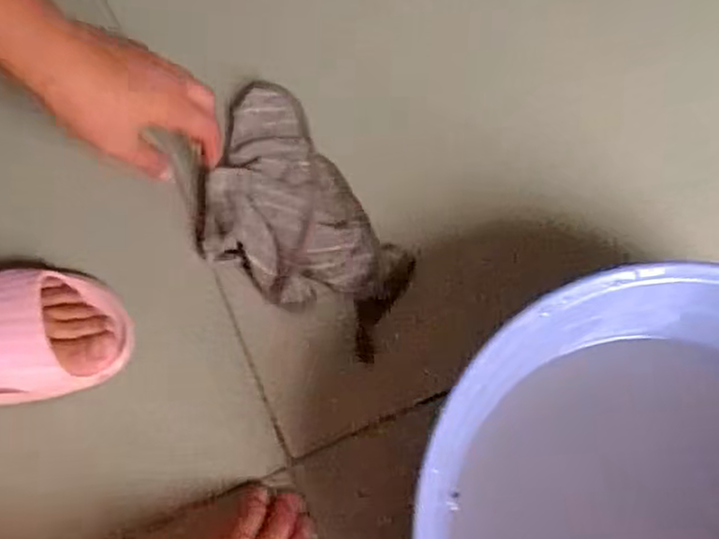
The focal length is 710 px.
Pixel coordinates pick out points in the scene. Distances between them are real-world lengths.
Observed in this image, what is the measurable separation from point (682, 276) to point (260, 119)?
1.143ft

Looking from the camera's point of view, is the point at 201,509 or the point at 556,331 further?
the point at 201,509

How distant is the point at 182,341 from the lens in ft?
1.77

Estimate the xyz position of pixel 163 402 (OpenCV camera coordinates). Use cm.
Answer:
(-14.6, 9.9, 52.4)

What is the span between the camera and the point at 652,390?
514mm

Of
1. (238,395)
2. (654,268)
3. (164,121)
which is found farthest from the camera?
(238,395)

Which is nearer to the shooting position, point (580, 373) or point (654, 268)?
point (654, 268)

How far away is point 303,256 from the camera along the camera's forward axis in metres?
0.53

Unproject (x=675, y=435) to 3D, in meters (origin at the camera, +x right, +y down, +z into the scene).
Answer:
(0.225, 0.118, 0.502)

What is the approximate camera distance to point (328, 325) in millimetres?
534

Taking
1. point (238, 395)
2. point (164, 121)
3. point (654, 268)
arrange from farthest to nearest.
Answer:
point (238, 395) → point (164, 121) → point (654, 268)

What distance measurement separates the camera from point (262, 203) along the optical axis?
0.54 metres

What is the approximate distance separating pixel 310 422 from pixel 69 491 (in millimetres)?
176

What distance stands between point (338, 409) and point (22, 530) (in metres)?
0.23

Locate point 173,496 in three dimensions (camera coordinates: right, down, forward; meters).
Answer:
(-0.130, 0.159, 0.495)

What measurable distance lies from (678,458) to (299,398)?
273mm

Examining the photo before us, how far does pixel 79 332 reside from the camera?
1.664ft

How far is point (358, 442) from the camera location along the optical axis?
0.51 m

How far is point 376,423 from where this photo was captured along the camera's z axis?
0.51 metres

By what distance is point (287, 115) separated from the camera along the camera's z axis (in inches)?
23.55

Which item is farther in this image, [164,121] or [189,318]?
[189,318]

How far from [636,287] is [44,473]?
0.42m

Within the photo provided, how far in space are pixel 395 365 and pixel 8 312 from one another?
0.28 meters
